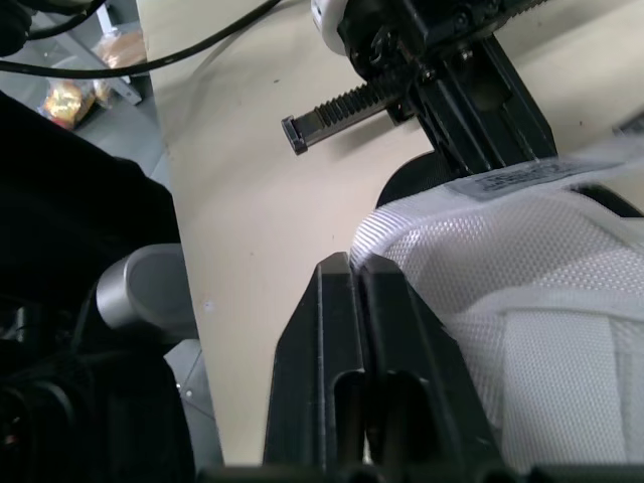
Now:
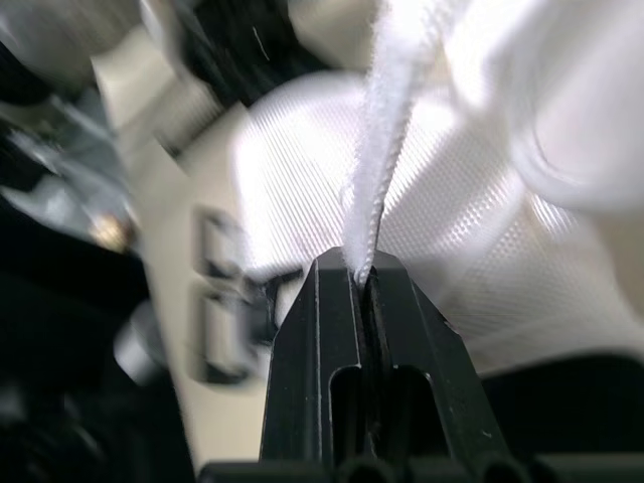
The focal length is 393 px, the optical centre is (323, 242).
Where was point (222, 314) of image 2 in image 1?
hidden
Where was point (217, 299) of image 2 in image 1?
hidden
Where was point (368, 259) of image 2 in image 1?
moved
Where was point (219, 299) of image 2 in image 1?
hidden
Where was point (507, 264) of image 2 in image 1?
out of view
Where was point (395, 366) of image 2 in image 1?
on the gripper
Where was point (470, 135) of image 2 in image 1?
out of view
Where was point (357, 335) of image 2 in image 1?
on the gripper
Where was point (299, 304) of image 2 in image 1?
on the gripper
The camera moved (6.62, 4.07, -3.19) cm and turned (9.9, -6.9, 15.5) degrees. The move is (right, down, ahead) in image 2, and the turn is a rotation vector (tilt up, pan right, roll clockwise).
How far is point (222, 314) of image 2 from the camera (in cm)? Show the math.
Match in image 1: hidden, so can't triangulate
Depth by eye ≈ 18.6 cm
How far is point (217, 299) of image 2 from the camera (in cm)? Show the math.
Match in image 1: hidden, so can't triangulate
Depth by eye ≈ 19.2 cm
